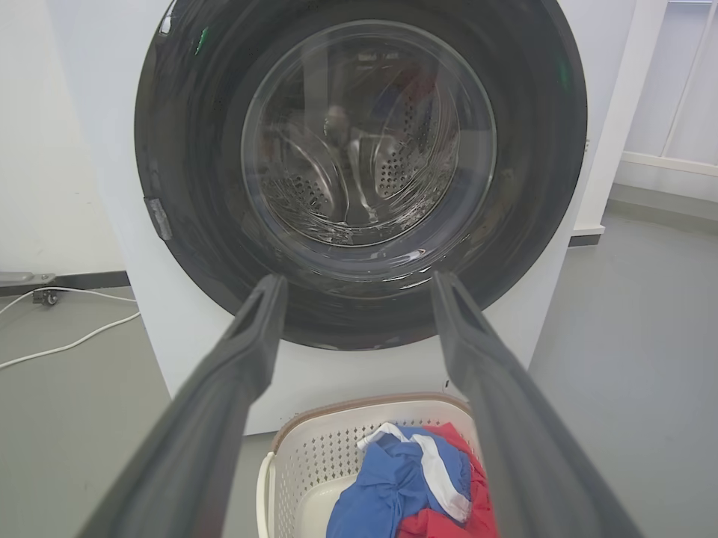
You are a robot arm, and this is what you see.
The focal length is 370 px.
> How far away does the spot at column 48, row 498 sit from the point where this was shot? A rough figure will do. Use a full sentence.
Along the camera's viewing axis, the spot at column 48, row 498 is 58 cm out.
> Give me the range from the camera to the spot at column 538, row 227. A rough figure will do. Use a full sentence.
From where the picture was taken, the spot at column 538, row 227 is about 46 cm away.
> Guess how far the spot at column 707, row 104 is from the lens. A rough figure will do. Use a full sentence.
Measured from the camera, the spot at column 707, row 104 is 142 cm away.
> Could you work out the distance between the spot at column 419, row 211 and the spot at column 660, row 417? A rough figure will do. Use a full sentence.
The direct distance between the spot at column 419, row 211 and the spot at column 660, row 417 works out to 65 cm.
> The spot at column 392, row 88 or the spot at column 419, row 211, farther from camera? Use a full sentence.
Looking at the spot at column 392, row 88 and the spot at column 419, row 211, the one further back is the spot at column 419, row 211.
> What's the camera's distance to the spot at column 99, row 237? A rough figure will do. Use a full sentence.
The distance between the camera and the spot at column 99, row 237 comes out to 103 cm.
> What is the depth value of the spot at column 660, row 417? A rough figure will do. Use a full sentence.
Relative to the camera, the spot at column 660, row 417 sits at a depth of 68 cm.
